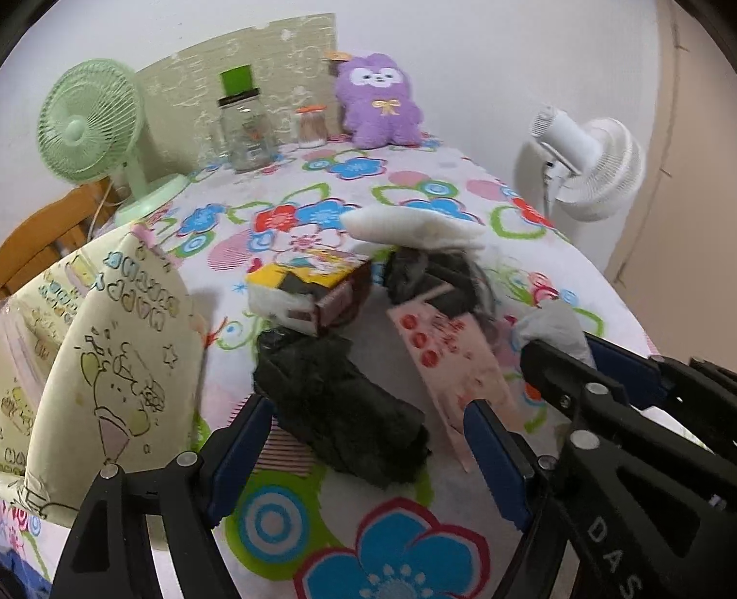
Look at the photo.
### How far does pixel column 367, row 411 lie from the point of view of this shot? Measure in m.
0.117 m

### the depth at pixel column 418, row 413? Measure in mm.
121 mm

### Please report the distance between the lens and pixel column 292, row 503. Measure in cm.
11.5 cm

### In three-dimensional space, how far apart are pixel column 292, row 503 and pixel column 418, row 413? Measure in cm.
7.5 cm

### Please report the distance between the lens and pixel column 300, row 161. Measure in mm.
442 mm

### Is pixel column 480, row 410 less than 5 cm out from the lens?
no

